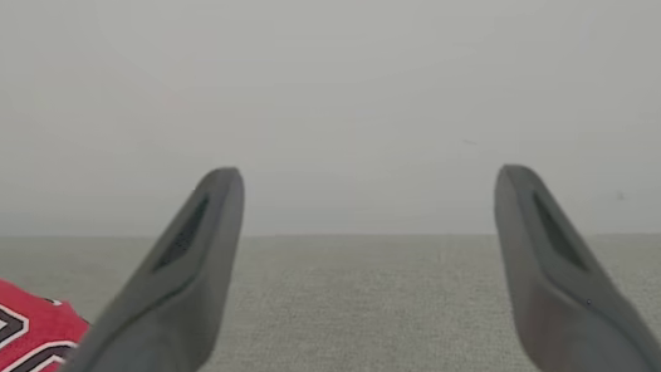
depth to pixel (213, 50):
0.605 m.
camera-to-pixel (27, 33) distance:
0.620 m.
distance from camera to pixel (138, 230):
0.697 m.
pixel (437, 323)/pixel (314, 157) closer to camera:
Pixel (437, 323).
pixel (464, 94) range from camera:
0.595 m.
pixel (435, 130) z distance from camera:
0.613 m.
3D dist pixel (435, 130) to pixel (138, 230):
0.335 m.
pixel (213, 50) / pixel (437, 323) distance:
0.352 m.
